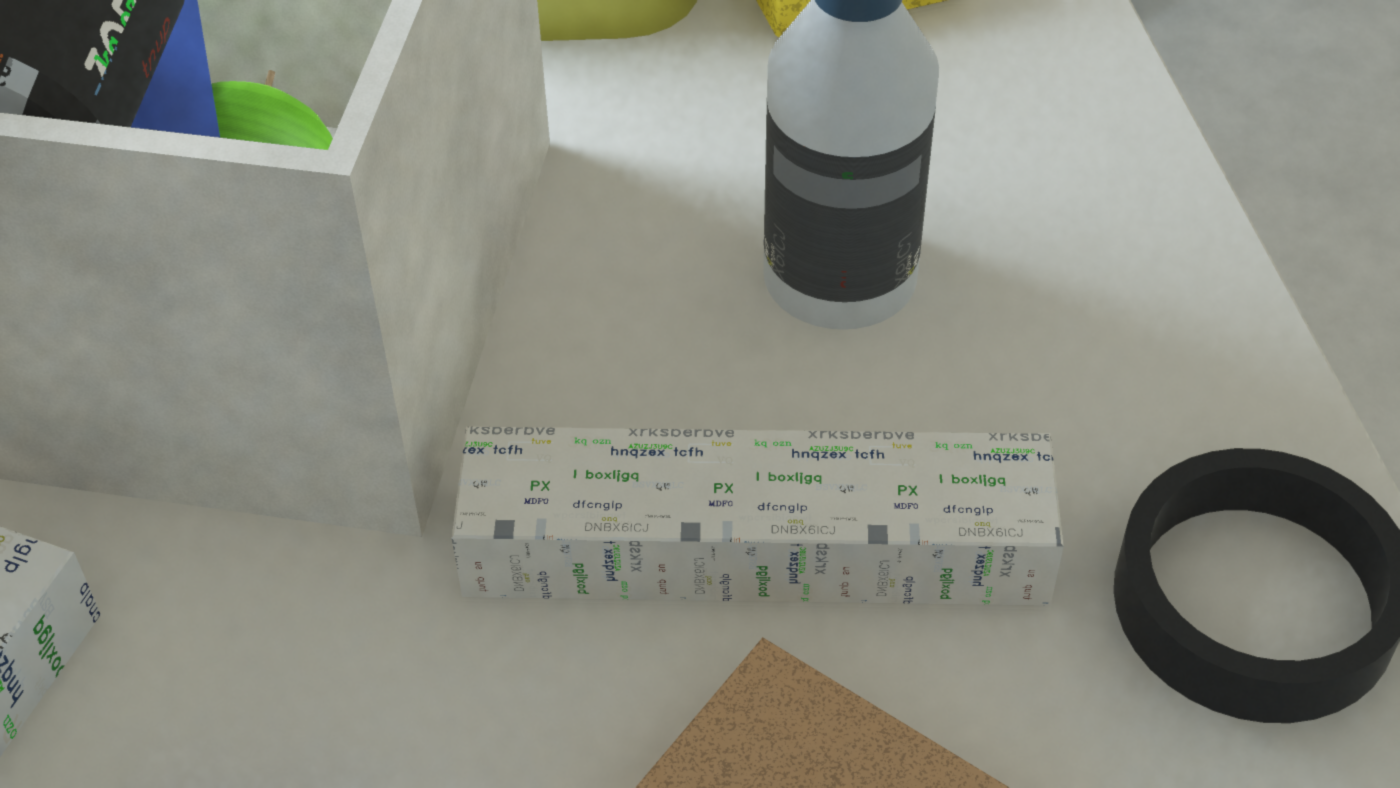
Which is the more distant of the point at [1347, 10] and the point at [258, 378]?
point at [1347, 10]

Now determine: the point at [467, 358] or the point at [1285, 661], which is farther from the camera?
point at [467, 358]

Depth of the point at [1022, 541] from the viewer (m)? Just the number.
0.632

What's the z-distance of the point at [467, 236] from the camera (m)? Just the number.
0.689

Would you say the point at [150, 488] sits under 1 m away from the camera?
yes

